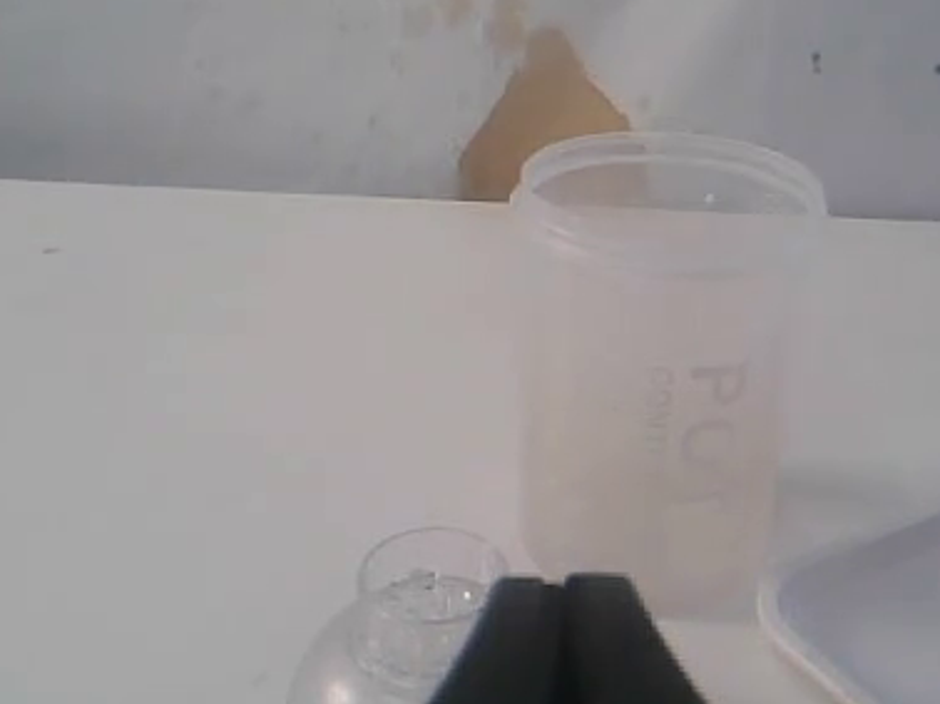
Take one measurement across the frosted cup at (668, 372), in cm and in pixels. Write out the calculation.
Physical span ≈ 8.2 cm
Endpoints: (521, 347), (781, 391)
Span in the image = √((781 − 521)² + (391 − 347)²) = 264 px
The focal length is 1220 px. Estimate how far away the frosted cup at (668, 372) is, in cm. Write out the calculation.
Depth = focal length × physical span / span in the image = 1220 × 8.2 / 264 = 37.9 cm
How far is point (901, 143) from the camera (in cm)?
69.7
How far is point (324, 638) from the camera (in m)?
0.38
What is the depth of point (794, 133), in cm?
69.5
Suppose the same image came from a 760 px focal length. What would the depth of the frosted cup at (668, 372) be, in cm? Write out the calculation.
Depth = focal length × physical span / span in the image = 760 × 8.2 / 264 = 23.6 cm
